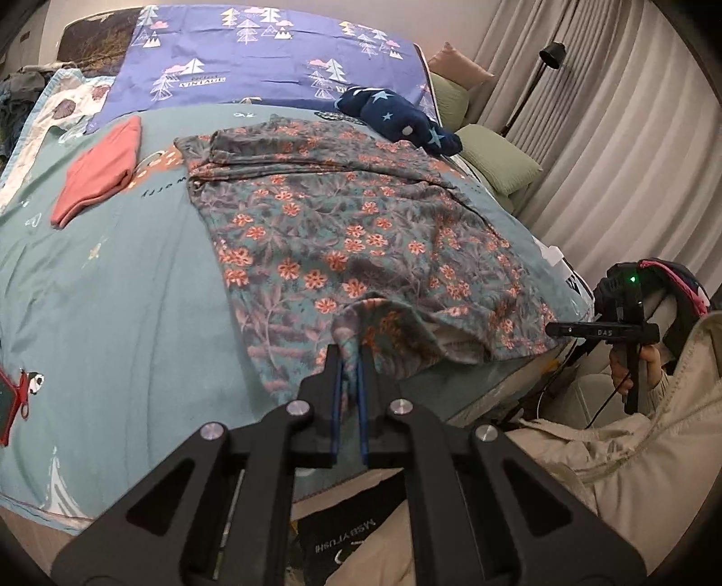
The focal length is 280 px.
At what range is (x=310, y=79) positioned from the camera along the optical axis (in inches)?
33.16

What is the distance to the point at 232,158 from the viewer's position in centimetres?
28.7

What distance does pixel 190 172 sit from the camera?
0.264 metres

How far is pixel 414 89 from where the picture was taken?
1.116 meters

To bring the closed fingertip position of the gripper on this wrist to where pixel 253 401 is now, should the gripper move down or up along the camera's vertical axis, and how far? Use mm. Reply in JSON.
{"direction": "down", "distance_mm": 37}

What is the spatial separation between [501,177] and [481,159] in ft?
0.532

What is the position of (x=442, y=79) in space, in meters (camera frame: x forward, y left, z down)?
(1.210, -0.543, -1.183)

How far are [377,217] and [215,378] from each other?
0.743 feet

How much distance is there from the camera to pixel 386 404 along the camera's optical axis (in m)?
0.080

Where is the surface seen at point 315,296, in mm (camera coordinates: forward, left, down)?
(207, 25, 10)

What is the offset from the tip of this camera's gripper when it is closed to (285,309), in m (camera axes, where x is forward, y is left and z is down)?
(0.062, 0.044, -0.017)

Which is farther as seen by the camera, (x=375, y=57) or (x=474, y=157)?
(x=474, y=157)

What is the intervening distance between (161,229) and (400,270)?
0.240 meters

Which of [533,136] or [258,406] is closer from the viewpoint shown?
[258,406]

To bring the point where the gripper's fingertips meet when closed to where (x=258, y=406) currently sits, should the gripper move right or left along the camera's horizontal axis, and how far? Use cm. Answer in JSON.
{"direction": "left", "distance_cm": 5.4}

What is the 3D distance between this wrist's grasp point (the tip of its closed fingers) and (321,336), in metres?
0.056

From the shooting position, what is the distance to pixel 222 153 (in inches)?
11.07

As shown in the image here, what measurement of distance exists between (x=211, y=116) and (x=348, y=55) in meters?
0.922

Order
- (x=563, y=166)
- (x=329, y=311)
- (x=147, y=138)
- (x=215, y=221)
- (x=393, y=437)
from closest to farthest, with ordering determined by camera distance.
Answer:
1. (x=393, y=437)
2. (x=329, y=311)
3. (x=215, y=221)
4. (x=147, y=138)
5. (x=563, y=166)

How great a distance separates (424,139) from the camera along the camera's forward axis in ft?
1.896

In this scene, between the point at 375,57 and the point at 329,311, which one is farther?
the point at 375,57

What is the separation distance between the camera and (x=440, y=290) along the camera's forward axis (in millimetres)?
264

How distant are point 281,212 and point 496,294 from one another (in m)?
0.247

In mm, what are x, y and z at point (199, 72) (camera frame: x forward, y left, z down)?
(679, 551, -779)

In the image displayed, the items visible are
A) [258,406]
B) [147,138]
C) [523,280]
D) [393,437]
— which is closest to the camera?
[393,437]

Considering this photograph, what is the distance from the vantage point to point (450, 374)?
0.218m

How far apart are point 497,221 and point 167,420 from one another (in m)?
0.556
